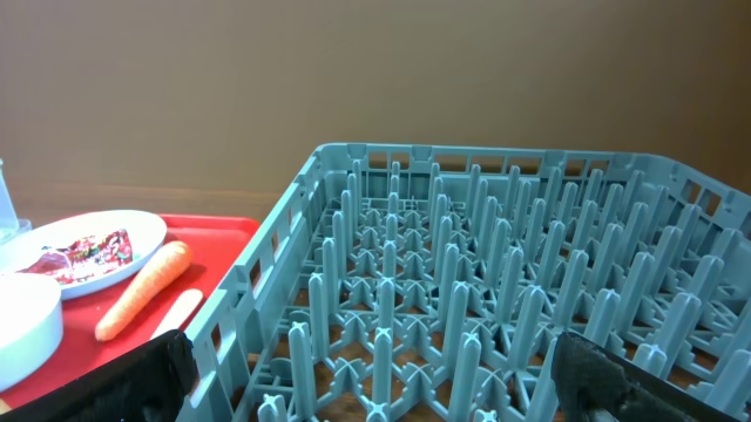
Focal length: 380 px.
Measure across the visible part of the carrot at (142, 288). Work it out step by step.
True size ≈ 12.1 cm
Edge pixels: (95, 336), (186, 245)
Size in pixels = sqrt((186 - 95)^2 + (336 - 245)^2) = 129 px
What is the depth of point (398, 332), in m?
0.341
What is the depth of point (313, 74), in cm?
55.9
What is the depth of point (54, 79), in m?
0.595
